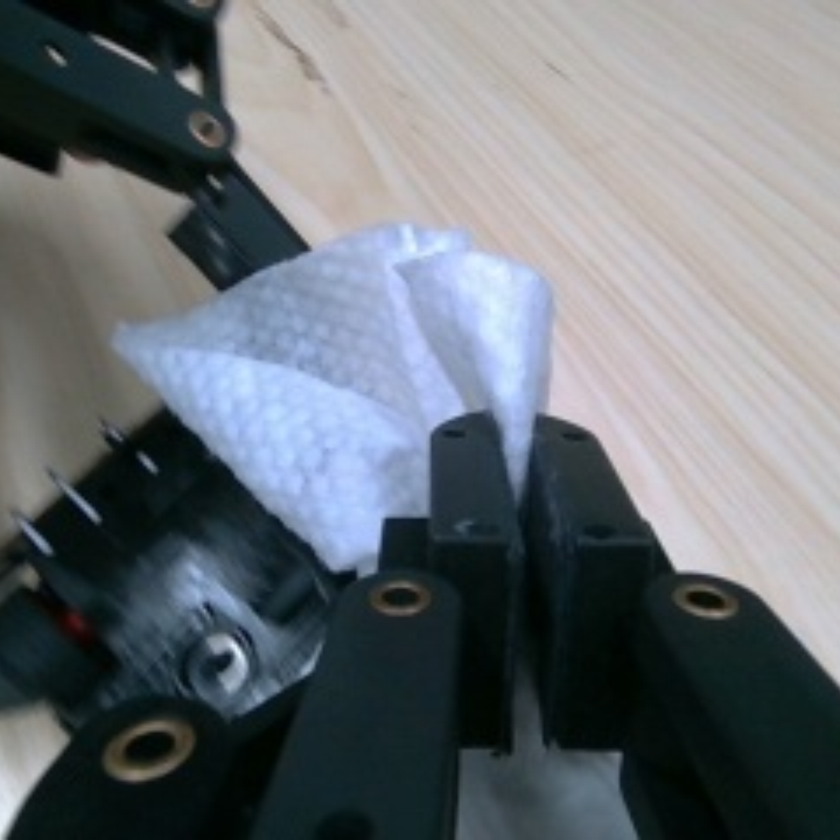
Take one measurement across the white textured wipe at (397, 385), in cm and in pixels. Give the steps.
True span ≈ 4.5 cm
Endpoints: (222, 457), (549, 324)
Apparent span = √((549 − 222)² + (457 − 324)²) = 353 px
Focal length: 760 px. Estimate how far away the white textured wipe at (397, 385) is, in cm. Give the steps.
Depth = focal length × true span ÷ apparent span = 760 × 4.5 ÷ 353 = 9.7 cm
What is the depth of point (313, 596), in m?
0.094
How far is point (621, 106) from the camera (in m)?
0.257
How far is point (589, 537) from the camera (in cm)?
7.1
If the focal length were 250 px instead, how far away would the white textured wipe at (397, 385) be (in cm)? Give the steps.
Depth = focal length × true span ÷ apparent span = 250 × 4.5 ÷ 353 = 3.2 cm
